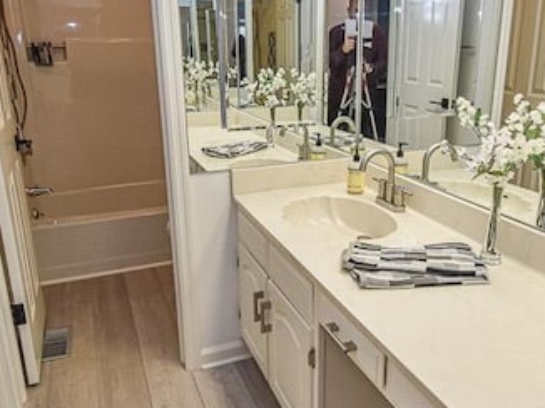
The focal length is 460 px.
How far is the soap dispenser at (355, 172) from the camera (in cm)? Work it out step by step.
Endpoints: (357, 143), (354, 194)
True size ≈ 21.1 cm
Size in the image = √((357 - 354)² + (194 - 143)²) = 51 px
Distance from the camera = focal length · true size / size in the image = 460 · 21.1 / 51 = 190.3 cm
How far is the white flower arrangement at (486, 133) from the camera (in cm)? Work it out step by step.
Endpoints: (456, 118), (523, 165)
True size ≈ 22.8 cm
Size in the image = √((523 - 456)² + (165 - 118)²) = 82 px
Distance from the camera = focal length · true size / size in the image = 460 · 22.8 / 82 = 127.9 cm
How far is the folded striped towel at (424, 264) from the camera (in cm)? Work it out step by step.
Endpoints: (340, 264), (486, 264)
True size ≈ 38.2 cm
Size in the image = 486 - 340 = 146 px
Distance from the camera = focal length · true size / size in the image = 460 · 38.2 / 146 = 120.4 cm
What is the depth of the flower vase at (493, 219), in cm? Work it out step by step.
Endpoints: (495, 181), (491, 265)
True size ≈ 24.1 cm
Size in the image = √((495 - 491)² + (265 - 181)²) = 84 px
Distance from the camera = focal length · true size / size in the image = 460 · 24.1 / 84 = 132.0 cm
